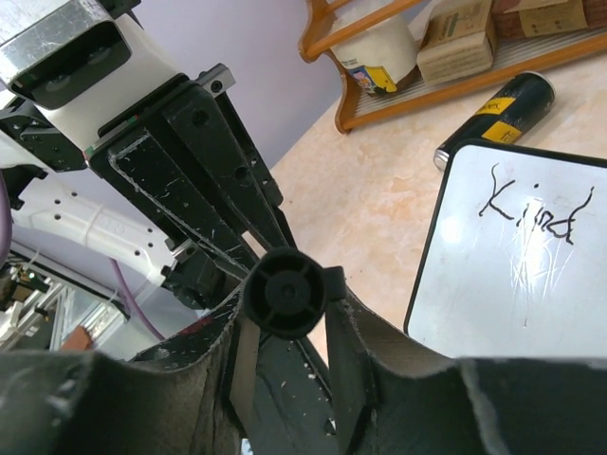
Can you tell if the whiteboard at pixel column 531, row 284 is more than 0.67 metres away from the camera? No.
Depth reading at the yellow label at pixel column 503, row 134? 0.437 metres.
I'm trying to figure out how much farther back the spot at column 201, row 297 is than the spot at column 605, row 178. Any idea? 0.283 metres.
Quick sanity check: the spot at column 185, row 396 more than 0.09 metres out from the camera? No.
Estimate the distance between the camera and the spot at column 289, row 27. 0.740 metres.
